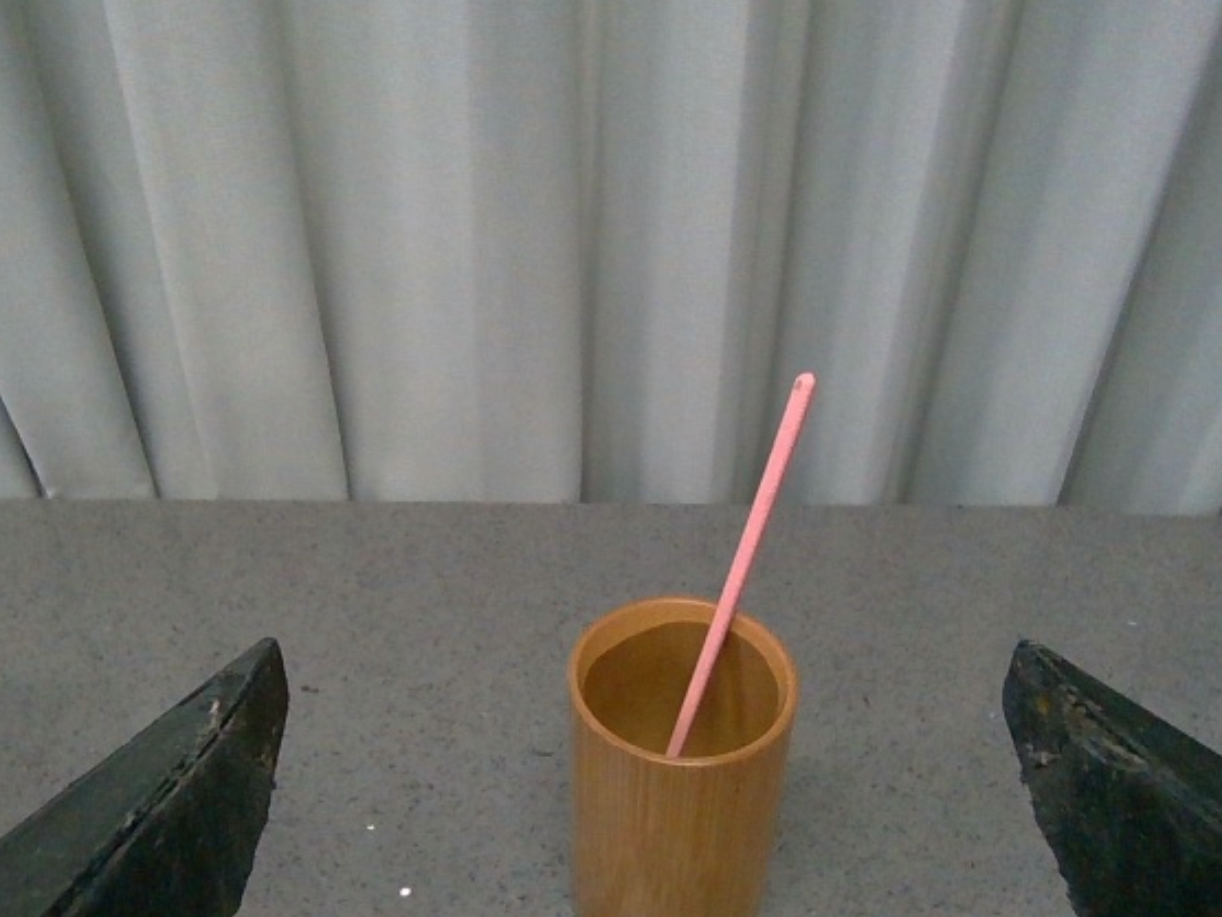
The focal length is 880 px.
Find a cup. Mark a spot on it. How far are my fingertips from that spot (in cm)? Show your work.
Where the fingertips would meet: pixel (625, 662), depth ≈ 10.0 cm
Cup: pixel (675, 834), depth ≈ 29.4 cm
Ahead = object depth - fingertip depth = 29.4 - 10.0 = 19.4 cm
Right of the fingertips ≈ 3.2 cm
Down from the fingertips ≈ 10.2 cm
Total distance = sqrt(ahead^2 + right^2 + down^2) = sqrt(19.4^2 + 3.2^2 + 10.2^2) = 22.2 cm
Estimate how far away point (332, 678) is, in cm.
48.8
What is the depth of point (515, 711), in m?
0.466
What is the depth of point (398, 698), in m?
0.474
